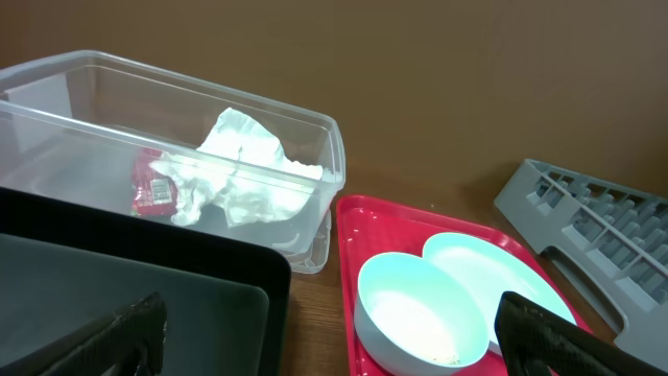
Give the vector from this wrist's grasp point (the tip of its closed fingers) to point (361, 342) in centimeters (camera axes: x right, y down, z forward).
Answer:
(2.4, 9.5, 18.9)

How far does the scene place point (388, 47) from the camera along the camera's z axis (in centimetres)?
53.4

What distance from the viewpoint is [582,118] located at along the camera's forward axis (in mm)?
604

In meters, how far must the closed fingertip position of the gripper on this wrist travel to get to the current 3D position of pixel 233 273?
0.23

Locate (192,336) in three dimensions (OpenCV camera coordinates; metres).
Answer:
(-0.106, 0.110, 0.251)

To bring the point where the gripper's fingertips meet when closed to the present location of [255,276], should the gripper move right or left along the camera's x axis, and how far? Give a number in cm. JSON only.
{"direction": "left", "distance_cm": 7.0}

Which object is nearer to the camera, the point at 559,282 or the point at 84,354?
the point at 84,354

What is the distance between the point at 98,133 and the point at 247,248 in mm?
158

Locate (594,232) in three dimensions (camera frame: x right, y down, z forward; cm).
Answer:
(36.5, 6.1, 47.0)

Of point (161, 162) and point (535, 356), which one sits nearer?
point (535, 356)

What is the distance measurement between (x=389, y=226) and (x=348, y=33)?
30.1 centimetres

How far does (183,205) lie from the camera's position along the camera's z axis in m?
0.33

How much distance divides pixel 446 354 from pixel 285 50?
469mm

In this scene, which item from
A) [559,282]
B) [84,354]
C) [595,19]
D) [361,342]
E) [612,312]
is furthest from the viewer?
[595,19]

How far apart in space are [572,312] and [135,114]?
2.053ft

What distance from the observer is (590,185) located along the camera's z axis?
2.182ft

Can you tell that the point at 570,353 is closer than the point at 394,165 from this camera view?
Yes

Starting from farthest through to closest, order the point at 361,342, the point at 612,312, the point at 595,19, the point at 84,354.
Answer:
the point at 595,19
the point at 612,312
the point at 361,342
the point at 84,354

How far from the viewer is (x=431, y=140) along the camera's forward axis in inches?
24.39

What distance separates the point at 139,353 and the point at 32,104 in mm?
384

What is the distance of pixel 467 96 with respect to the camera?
57.8 centimetres

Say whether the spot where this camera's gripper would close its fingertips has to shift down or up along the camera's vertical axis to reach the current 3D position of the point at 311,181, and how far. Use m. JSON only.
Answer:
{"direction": "up", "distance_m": 0.040}

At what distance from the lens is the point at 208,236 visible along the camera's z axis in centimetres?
28.7

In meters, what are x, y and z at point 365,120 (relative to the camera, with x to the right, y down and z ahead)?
(0.056, -0.121, 0.598)

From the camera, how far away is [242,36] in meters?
0.52

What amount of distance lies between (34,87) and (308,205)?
11.90 inches

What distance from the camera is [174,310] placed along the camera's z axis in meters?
0.27
